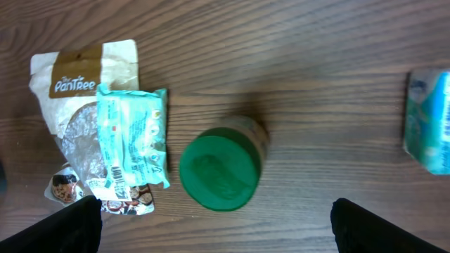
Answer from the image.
Pick false or true: the teal packet at column 130, row 109 is to the right of the green ribbed lid.
a: false
b: true
a
Moving leftward in the image from the green ribbed lid, is the gripper heading toward or away from the teal packet at column 130, row 109?
a: toward
b: away from
a
